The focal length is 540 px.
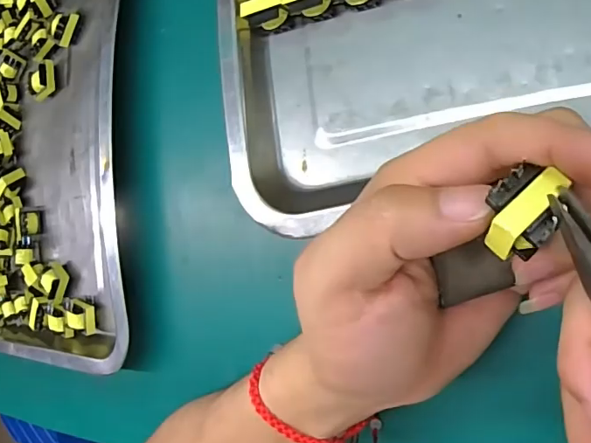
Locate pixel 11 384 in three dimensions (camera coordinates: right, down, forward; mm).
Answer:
(-641, 326, 1010)

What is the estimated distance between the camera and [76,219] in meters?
0.372

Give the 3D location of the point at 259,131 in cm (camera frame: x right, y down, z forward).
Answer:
(-2.1, -4.8, 28.9)

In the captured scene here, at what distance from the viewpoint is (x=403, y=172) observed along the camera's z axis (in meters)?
0.167

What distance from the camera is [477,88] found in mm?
234

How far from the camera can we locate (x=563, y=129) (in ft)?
0.411

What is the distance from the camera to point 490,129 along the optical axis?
0.141 meters

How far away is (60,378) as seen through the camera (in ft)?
3.173

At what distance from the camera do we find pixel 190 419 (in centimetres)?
25.8

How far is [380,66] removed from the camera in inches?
10.12

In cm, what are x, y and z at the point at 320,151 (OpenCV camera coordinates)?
(1.2, -3.5, 27.5)

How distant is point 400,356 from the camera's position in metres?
0.167
